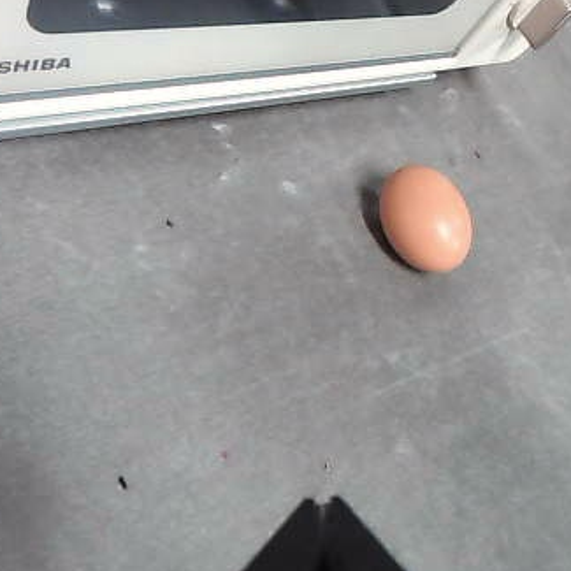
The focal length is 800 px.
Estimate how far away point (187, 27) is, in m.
0.324
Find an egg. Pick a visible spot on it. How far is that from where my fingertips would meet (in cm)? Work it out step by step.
Where the fingertips would meet: at (330, 519), depth ≈ 12.3 cm
Egg: at (422, 208), depth ≈ 39.8 cm
Ahead = object depth − fingertip depth = 39.8 − 12.3 = 27.5 cm
Right of the fingertips ≈ 4.8 cm
Down from the fingertips ≈ -9.0 cm
Straight-line distance = √(ahead² + right² + down²) = √(27.5² + 4.8² + (-9.0)²) = 29.3 cm
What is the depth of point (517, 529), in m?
0.379
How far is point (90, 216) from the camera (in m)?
0.345
